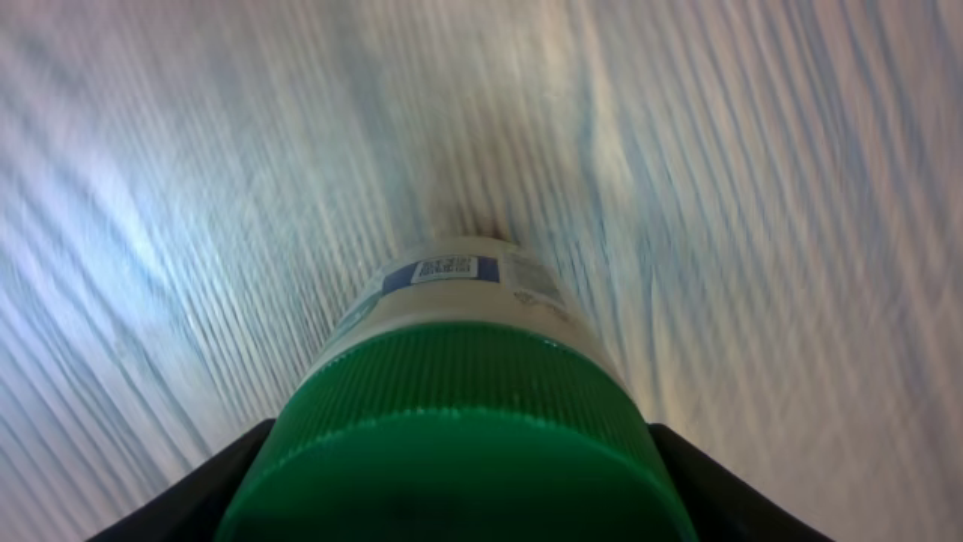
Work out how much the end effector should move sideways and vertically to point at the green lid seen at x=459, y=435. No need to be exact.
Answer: Adjust 0 in to the left and 1 in up.
